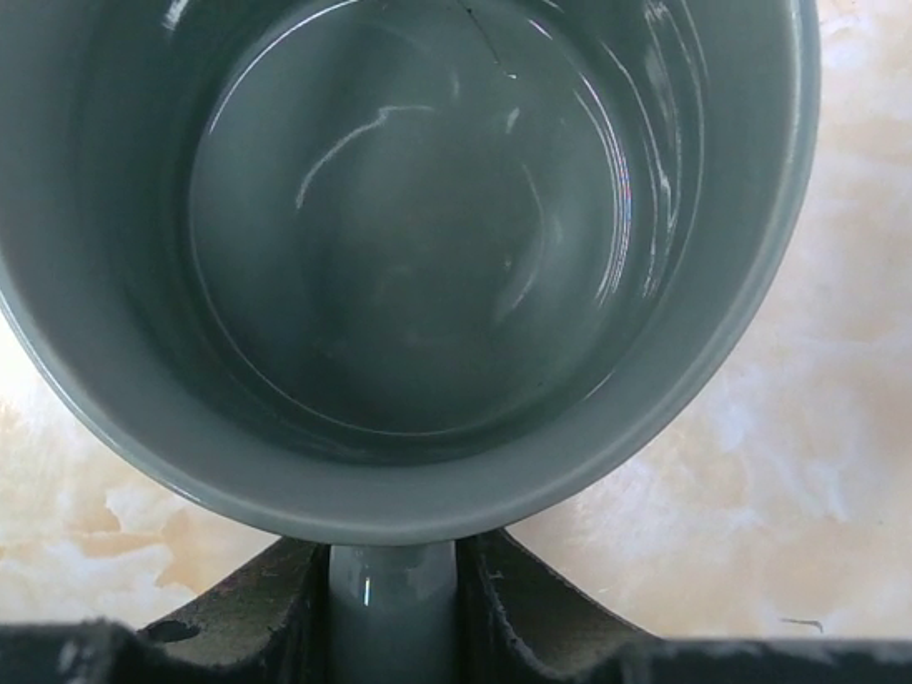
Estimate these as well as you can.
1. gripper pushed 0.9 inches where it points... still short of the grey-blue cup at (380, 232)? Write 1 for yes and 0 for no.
1
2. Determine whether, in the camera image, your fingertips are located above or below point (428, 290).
below
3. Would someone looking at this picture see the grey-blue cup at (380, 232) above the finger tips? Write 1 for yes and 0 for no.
1
